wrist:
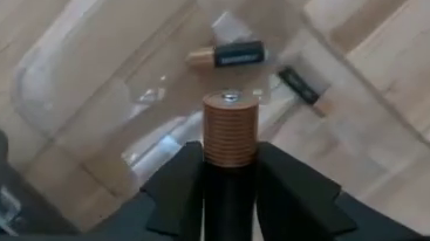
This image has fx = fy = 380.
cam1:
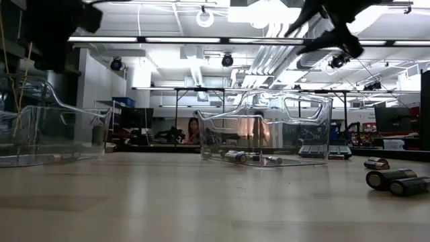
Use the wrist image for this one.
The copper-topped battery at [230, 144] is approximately 0.013 m in width.
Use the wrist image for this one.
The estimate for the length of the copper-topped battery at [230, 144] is 0.018 m.
